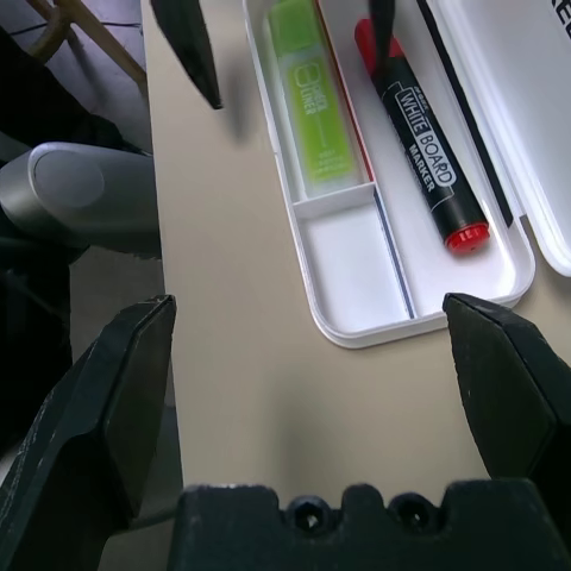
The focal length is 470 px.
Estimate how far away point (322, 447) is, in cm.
18.3
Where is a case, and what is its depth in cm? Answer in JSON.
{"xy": [548, 118], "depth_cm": 16.6}
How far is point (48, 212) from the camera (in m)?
0.38
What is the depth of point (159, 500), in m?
0.35
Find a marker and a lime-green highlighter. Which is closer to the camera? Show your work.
Marker: pixel (459, 217), depth ~ 18.3 cm
Lime-green highlighter: pixel (330, 165), depth ~ 20.6 cm
Compare the depths: 18.3 < 20.6
Closer: marker
